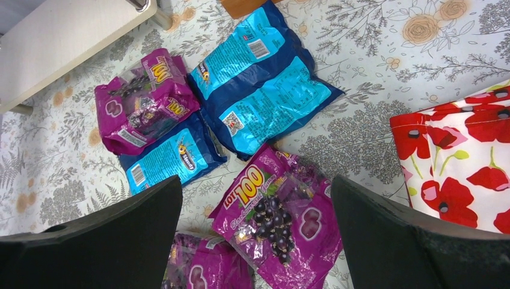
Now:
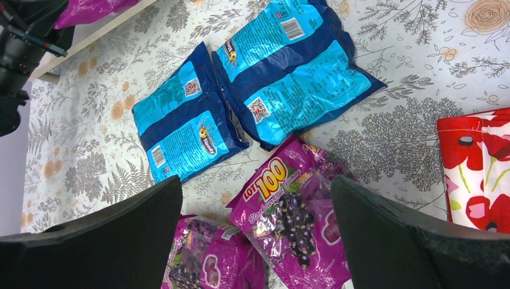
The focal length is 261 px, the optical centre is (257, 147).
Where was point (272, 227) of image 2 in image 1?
[253, 231]
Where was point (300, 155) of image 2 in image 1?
[274, 160]
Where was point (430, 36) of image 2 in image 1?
[377, 49]
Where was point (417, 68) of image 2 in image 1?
[369, 76]
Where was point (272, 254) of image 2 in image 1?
[255, 256]
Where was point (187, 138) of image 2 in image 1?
[166, 155]
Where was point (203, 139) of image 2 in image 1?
[182, 155]
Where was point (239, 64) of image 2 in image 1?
[212, 83]
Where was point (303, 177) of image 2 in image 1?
[278, 181]
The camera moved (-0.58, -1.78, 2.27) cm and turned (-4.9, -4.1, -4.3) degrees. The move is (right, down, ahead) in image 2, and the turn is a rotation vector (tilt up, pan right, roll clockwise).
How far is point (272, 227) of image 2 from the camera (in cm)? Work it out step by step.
Match in image 1: (253, 231)
Lens distortion: small
With the camera's turn undone = (253, 231) rotated by (4.9, 4.1, 4.3) degrees = (266, 207)
Shift in y = 207 - 227 = -20 px
Pixels from centre = 207 - 147 = 60 px
Depth = (focal length × move down - pixels from centre × move ahead) / shift = (261 × (-1.78) - 60 × 2.27) / (-20) = (-464.58 - 136.2) / (-20) = -600.78 / (-20) = 30.0 cm
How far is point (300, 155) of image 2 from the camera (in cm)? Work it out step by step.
Match in image 1: (274, 160)
Lens distortion: small
With the camera's turn undone = (274, 160) rotated by (4.9, 4.1, 4.3) degrees = (293, 140)
Shift in y = 140 - 155 = -15 px
Pixels from centre = 140 - 147 = -7 px
Depth = (focal length × move down - pixels from centre × move ahead) / shift = (261 × (-1.78) - (-7) × 2.27) / (-15) = (-464.58 - (-15.89)) / (-15) = -448.69 / (-15) = 29.9 cm
